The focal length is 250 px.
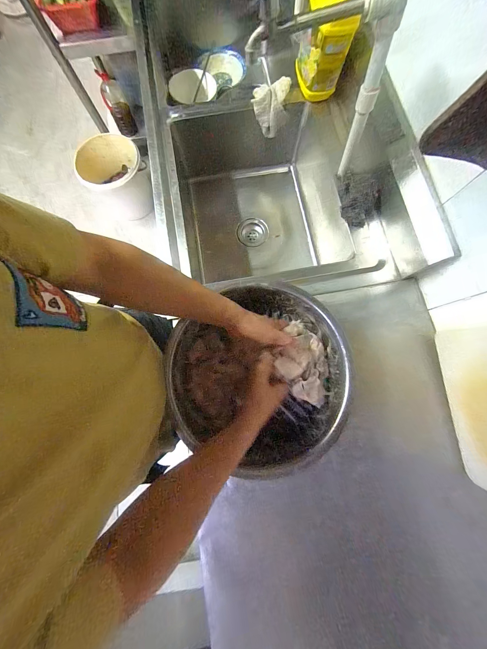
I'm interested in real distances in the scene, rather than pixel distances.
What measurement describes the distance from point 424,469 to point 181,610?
0.770 m

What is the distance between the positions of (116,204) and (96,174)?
6.98 inches

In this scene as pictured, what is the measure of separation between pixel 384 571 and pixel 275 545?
208 millimetres

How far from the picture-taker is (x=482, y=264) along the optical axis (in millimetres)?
522

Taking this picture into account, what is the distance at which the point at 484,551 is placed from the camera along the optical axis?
513 mm

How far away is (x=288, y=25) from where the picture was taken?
34.9 cm

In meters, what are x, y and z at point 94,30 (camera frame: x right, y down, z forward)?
(-0.577, -1.151, 0.870)

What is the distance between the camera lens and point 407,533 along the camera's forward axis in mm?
552

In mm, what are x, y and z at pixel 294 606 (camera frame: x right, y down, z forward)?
(92, 506, 511)

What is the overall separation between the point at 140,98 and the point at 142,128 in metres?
0.137

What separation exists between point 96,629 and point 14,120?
2415 mm

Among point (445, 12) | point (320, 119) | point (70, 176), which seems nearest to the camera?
point (445, 12)

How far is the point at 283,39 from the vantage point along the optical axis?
2.929 feet

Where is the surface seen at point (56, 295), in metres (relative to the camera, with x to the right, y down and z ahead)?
(-0.179, -0.032, 0.236)

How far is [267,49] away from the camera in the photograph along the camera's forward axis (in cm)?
93.9

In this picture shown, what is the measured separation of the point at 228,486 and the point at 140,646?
22.66 inches

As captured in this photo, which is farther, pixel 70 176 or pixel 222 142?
pixel 70 176

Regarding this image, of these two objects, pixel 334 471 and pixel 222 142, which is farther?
pixel 222 142

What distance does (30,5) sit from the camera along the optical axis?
818mm

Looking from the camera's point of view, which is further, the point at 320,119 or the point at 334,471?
the point at 320,119

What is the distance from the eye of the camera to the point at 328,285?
0.599 m

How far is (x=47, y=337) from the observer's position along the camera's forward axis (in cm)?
21.9

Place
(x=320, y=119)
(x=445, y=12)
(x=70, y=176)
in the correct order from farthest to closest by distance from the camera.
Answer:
(x=70, y=176) → (x=320, y=119) → (x=445, y=12)
